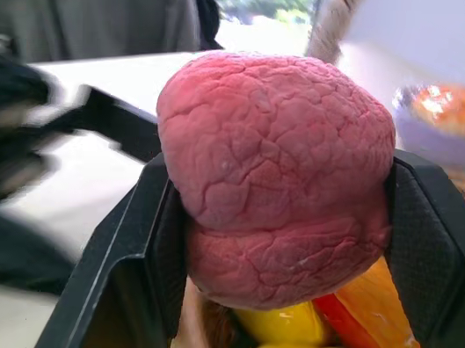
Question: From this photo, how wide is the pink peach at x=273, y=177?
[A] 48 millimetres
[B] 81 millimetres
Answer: [A] 48 millimetres

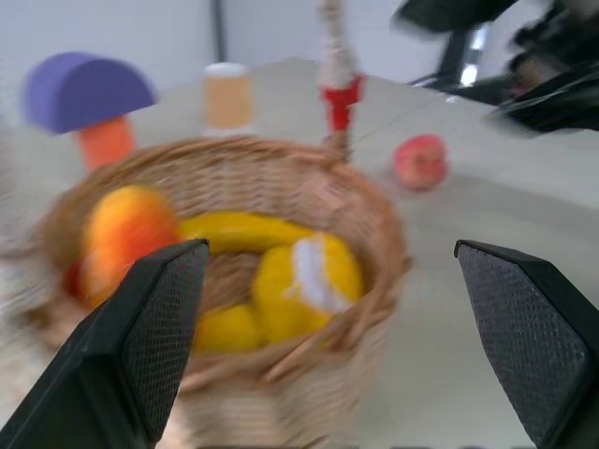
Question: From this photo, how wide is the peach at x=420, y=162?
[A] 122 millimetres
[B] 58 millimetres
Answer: [B] 58 millimetres

